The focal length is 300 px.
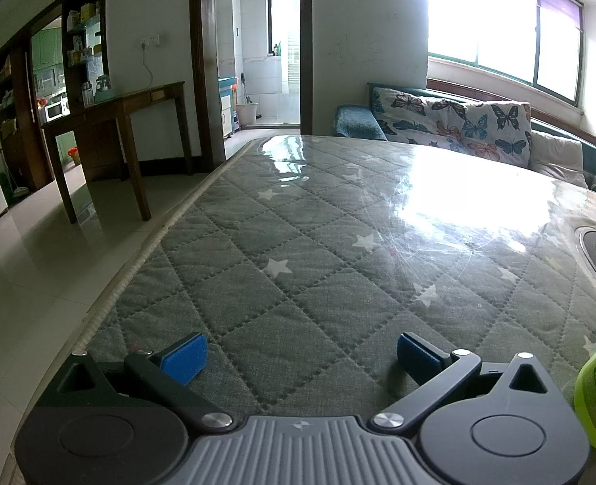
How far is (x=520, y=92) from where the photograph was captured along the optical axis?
6.208ft

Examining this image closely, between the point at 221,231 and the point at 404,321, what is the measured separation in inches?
6.41

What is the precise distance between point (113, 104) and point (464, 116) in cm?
194.3

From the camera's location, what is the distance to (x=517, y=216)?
277 millimetres

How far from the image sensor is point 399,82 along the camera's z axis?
5.361 ft

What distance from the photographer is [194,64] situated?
1.71 m

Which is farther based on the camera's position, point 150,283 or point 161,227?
point 161,227

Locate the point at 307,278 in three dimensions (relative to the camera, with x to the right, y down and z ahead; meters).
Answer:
(0.006, 0.024, 0.195)

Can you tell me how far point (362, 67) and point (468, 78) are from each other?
118.4 cm

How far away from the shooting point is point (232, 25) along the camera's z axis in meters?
3.06

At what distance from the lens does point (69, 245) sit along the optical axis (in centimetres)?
144.7

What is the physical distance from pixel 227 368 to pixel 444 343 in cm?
12.0

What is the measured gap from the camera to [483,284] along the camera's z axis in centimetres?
18.4

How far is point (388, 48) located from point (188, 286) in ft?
6.42

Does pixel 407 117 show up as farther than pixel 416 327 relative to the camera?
Yes

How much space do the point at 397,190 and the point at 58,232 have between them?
7.256 feet

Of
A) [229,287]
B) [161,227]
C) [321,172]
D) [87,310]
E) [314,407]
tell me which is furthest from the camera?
[87,310]

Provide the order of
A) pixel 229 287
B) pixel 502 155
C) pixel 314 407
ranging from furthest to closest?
pixel 502 155 > pixel 229 287 > pixel 314 407

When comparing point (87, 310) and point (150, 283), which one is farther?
point (87, 310)

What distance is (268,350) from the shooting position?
14.8 centimetres

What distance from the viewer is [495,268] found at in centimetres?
19.8

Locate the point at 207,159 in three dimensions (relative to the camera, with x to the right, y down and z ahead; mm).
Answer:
(-685, -638, 2128)

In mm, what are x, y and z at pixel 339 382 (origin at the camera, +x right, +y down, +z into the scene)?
(20, 67, 131)
